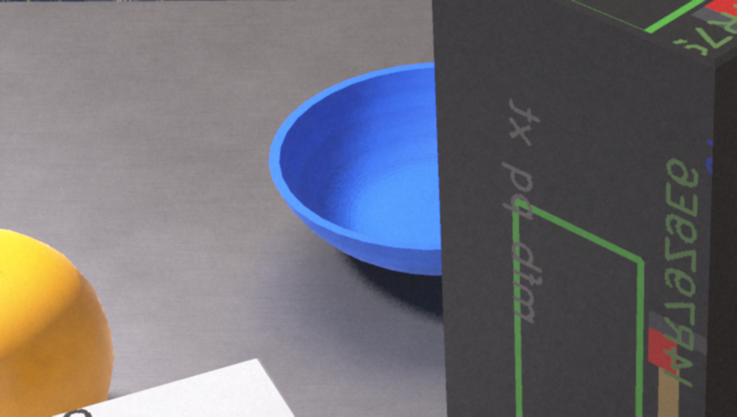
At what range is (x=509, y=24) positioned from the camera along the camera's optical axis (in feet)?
1.34

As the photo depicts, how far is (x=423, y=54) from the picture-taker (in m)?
0.92

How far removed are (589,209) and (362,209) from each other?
1.398 ft

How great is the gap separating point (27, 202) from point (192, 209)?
52mm

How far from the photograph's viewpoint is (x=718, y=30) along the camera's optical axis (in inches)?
15.27

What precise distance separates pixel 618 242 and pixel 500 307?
34 millimetres

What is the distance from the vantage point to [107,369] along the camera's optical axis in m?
0.73

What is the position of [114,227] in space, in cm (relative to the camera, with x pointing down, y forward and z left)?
(0.6, 84.3, 7.8)

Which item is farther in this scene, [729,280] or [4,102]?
[4,102]

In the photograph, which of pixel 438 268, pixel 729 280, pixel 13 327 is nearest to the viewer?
pixel 729 280

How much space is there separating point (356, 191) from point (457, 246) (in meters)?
0.41

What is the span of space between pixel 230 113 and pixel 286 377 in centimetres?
14.4

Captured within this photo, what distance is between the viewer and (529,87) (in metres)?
0.41

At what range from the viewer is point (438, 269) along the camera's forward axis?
791mm

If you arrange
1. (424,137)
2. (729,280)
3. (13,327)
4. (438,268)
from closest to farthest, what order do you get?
(729,280), (13,327), (438,268), (424,137)

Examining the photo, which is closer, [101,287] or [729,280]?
[729,280]

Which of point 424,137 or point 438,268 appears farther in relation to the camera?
point 424,137

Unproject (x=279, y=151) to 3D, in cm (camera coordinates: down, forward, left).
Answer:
(-1.7, 82.5, 2.7)

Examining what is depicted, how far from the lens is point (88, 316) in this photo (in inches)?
28.38

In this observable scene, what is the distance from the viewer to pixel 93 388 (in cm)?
72.1

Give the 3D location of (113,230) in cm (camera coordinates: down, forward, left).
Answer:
(0.7, 84.2, 7.8)

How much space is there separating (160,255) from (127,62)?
0.380 feet

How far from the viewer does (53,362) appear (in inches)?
27.85
